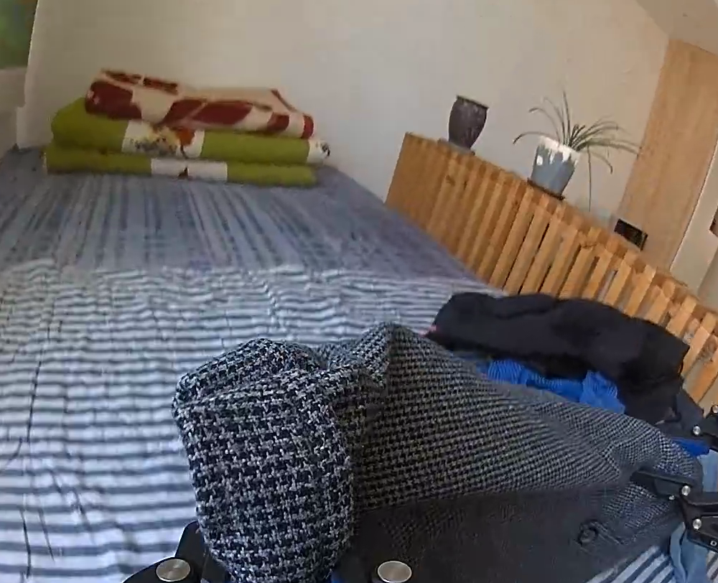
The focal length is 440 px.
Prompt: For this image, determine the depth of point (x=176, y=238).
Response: 33.0 in.

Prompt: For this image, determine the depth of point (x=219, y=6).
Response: 53.0 in.

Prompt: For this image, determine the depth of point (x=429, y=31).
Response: 59.8 in.

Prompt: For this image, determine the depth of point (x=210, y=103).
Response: 47.1 in.

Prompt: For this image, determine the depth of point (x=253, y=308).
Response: 26.3 in.

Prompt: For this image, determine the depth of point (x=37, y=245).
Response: 26.7 in.

